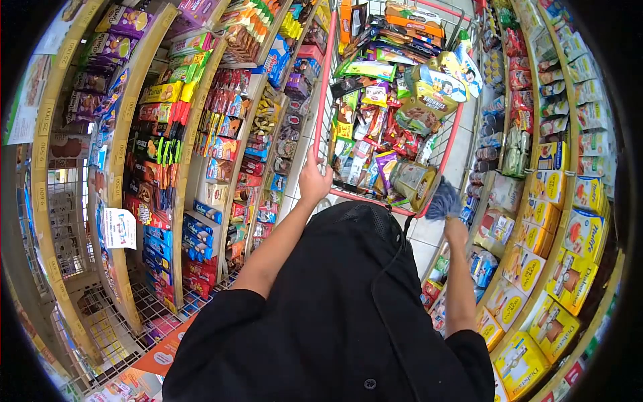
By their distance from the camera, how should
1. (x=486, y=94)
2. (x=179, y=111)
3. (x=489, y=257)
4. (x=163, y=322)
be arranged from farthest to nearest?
(x=486, y=94) > (x=489, y=257) > (x=163, y=322) > (x=179, y=111)

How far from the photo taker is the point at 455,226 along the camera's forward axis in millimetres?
464

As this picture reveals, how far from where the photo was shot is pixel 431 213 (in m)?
0.613

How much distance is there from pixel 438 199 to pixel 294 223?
47.2 cm

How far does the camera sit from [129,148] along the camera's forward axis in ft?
1.408

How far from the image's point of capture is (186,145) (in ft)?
1.503

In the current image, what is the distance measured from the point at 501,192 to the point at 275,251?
951 millimetres

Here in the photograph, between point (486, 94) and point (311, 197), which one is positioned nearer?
point (311, 197)

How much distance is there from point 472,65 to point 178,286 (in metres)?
1.027

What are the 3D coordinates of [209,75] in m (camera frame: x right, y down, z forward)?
(-0.283, -0.339, 0.429)

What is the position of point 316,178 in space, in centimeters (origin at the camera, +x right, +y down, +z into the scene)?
(0.3, -5.5, 49.7)

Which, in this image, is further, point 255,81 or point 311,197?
point 255,81

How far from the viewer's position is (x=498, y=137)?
690 mm

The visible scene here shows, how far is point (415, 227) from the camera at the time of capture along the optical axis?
1.160 meters

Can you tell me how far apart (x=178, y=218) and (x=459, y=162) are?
1439mm

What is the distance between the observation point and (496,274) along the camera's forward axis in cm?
52.0

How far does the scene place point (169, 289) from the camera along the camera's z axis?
533 mm

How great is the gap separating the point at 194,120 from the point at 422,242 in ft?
4.232

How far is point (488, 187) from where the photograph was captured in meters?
0.721

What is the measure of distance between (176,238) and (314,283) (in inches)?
18.80

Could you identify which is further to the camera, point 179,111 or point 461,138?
point 461,138

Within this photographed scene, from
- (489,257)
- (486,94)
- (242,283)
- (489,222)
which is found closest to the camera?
(242,283)

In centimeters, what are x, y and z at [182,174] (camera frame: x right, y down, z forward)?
(-35.6, -7.3, 47.2)
